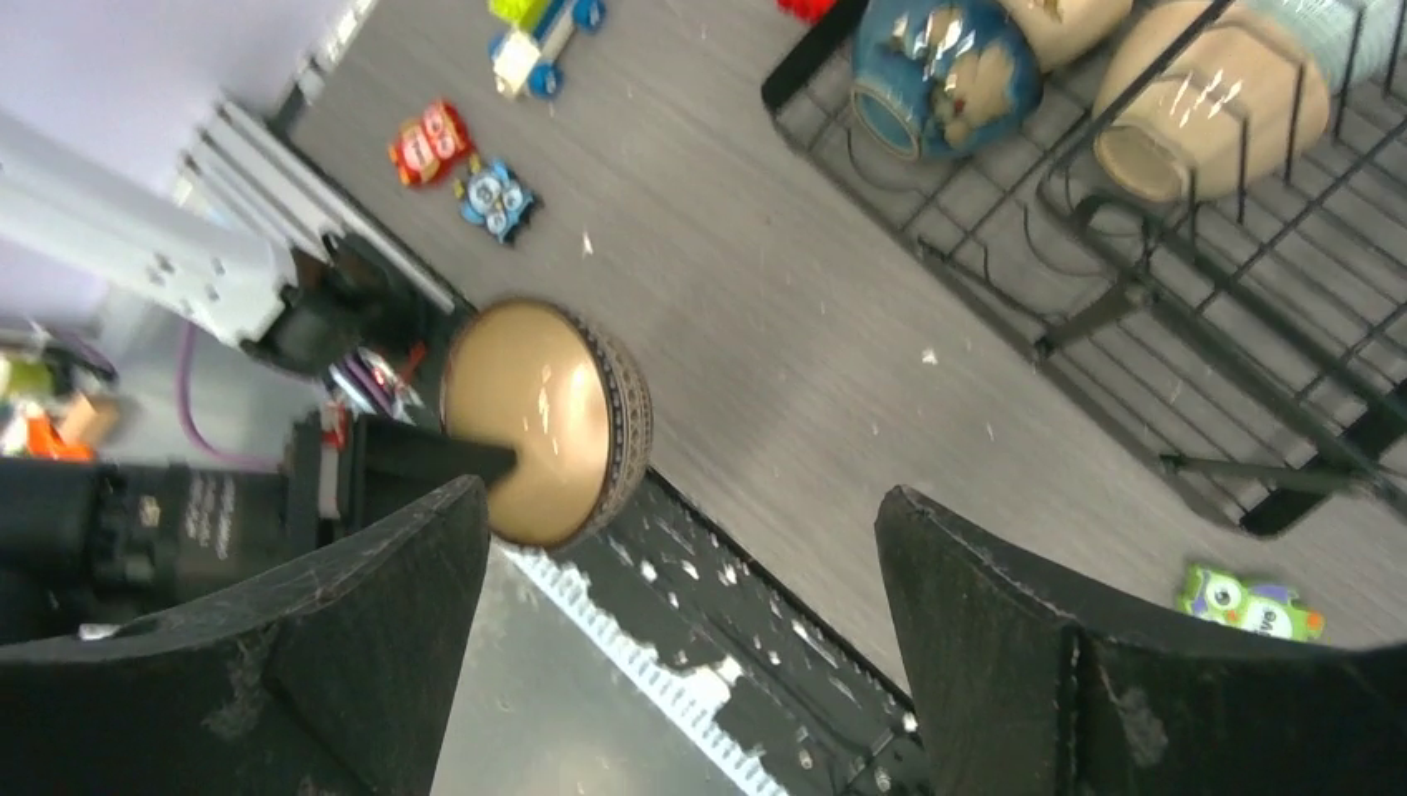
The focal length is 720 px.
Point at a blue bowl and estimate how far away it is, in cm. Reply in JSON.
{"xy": [944, 90], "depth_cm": 39.7}
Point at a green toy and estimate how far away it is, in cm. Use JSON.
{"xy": [1248, 606], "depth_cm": 42.8}
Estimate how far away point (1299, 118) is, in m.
0.360
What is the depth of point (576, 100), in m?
0.588
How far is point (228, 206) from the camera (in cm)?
68.5
